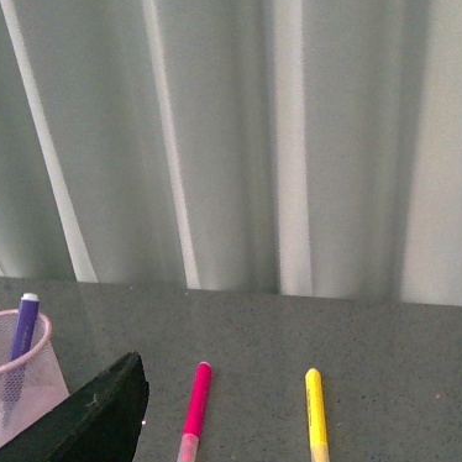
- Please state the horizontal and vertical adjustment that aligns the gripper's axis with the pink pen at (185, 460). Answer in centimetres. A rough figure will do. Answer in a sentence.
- The gripper should go 11 cm to the left and 29 cm down.
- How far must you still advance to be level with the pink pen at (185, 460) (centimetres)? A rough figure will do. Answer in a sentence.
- Counting only the direction the gripper points, the pink pen at (185, 460) is ahead of the jaw tips by 20 cm.
